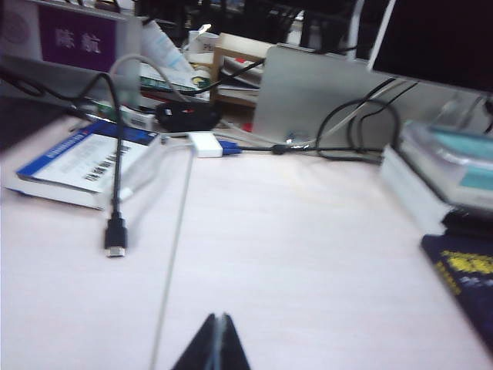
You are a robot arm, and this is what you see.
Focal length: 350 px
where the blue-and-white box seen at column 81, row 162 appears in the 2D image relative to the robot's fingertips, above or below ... above
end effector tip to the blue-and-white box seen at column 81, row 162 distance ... 38.1 centimeters
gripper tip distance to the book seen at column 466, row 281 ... 35.7 centimeters
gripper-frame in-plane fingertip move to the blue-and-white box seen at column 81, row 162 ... left by 19.7 centimeters, down by 9.8 centimeters
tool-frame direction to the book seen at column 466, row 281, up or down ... down
